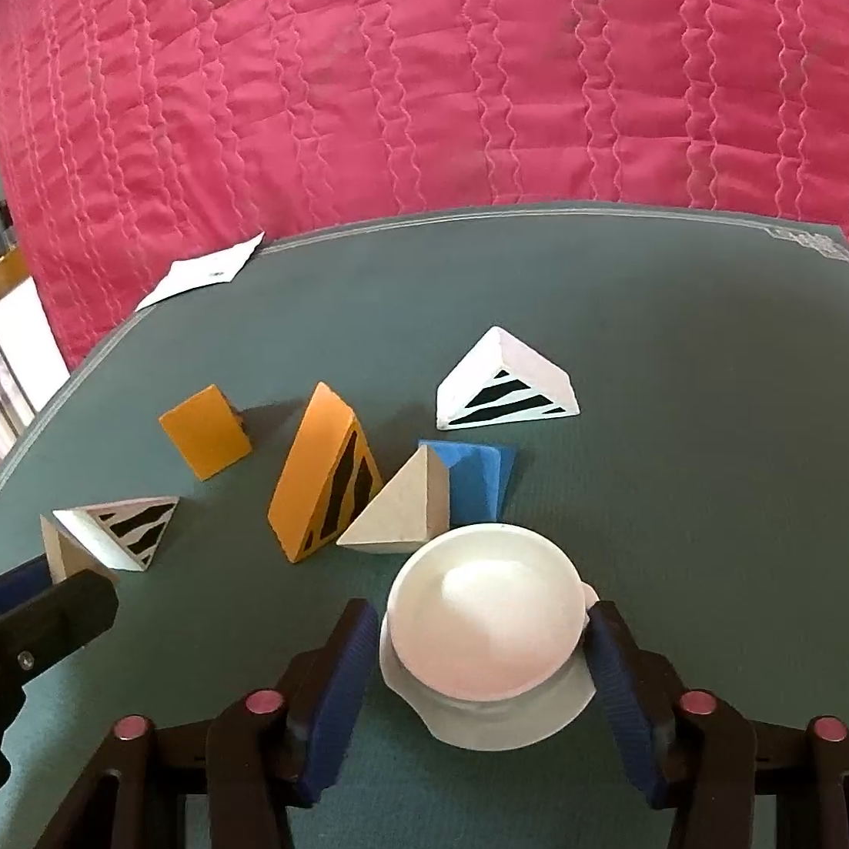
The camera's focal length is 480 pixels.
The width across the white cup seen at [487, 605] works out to 1.9 inches.
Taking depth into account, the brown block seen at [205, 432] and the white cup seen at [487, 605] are 5.8 inches apart.
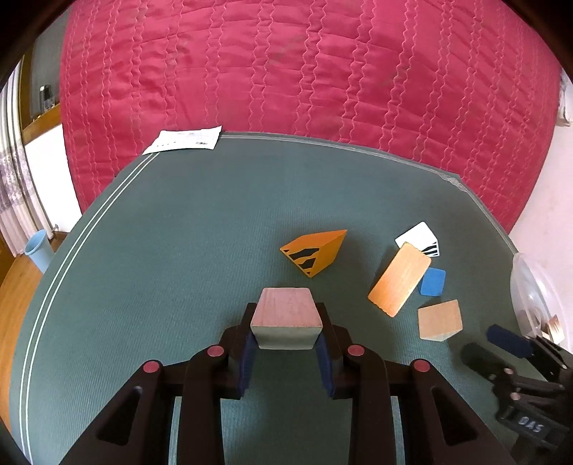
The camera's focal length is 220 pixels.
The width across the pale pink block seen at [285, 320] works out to 1.3 inches.
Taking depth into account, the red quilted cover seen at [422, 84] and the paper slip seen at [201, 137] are 19.7 inches apart.
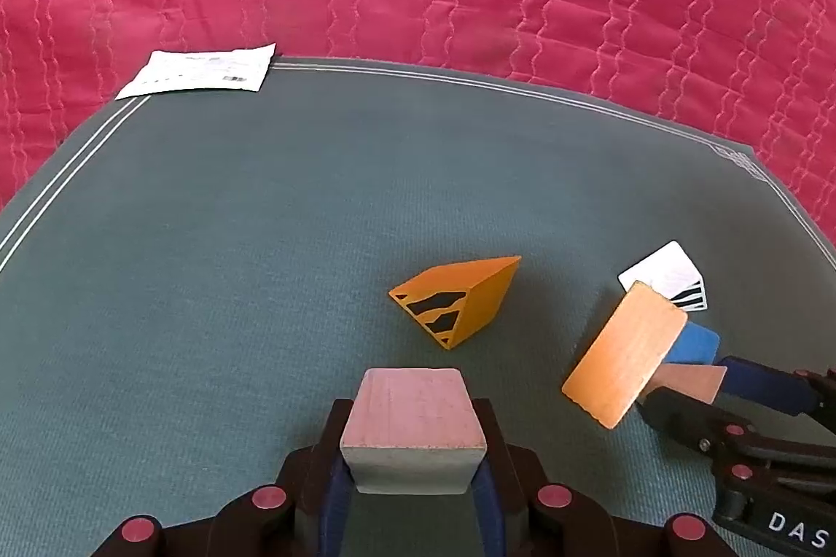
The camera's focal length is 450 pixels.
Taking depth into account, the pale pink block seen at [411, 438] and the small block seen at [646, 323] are 4.9 inches apart.
